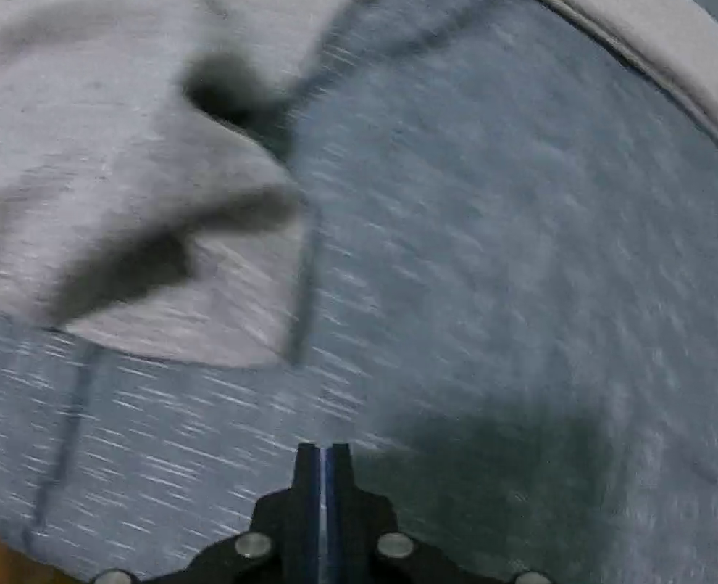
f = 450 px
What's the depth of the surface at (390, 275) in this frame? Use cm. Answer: 17.1
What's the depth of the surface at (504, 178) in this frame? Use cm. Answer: 18.5
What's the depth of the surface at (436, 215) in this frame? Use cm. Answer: 18.0
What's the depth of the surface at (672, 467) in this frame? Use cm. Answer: 13.9
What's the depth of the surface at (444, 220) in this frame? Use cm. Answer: 17.9
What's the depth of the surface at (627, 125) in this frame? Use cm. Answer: 19.5
